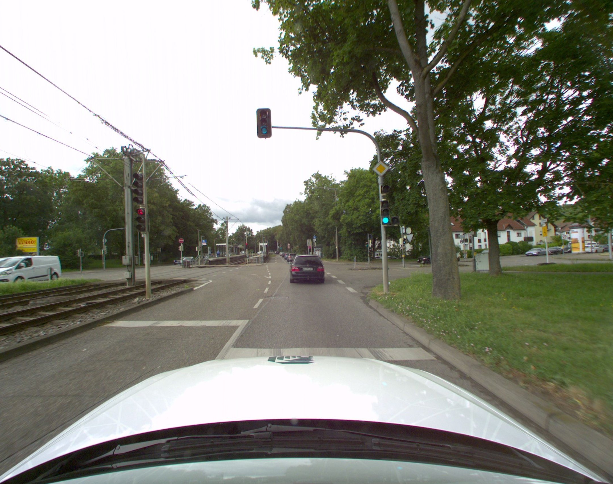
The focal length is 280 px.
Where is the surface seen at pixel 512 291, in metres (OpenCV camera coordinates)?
(5.63, 1.35, 8.05)

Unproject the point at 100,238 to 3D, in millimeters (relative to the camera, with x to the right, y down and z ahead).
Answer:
(-34973, -533, 44367)

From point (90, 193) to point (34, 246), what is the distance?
1635cm

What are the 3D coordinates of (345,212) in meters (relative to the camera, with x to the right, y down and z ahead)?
(5.30, -4.12, 39.65)

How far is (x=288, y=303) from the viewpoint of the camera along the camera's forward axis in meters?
8.51

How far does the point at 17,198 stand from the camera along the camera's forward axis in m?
40.8

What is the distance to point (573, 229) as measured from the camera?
148 feet

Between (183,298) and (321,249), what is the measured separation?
154 feet

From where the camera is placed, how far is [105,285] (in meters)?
15.1

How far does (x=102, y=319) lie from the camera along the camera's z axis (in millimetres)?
5929

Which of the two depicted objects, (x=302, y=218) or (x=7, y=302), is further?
(x=302, y=218)

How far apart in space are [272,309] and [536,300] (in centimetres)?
649

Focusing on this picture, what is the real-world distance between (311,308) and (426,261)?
28248mm

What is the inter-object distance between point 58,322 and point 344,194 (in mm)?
38588

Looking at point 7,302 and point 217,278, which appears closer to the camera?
point 7,302

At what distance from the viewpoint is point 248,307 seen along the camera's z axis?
786 cm

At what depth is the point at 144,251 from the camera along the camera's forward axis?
9220mm

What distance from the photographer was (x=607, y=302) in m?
6.35

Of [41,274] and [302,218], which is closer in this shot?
[41,274]

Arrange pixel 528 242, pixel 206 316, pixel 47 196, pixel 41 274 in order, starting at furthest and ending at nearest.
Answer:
1. pixel 528 242
2. pixel 47 196
3. pixel 41 274
4. pixel 206 316

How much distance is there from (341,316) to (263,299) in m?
3.36

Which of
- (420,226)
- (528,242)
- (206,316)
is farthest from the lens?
(528,242)

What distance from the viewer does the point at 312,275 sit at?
1315 centimetres
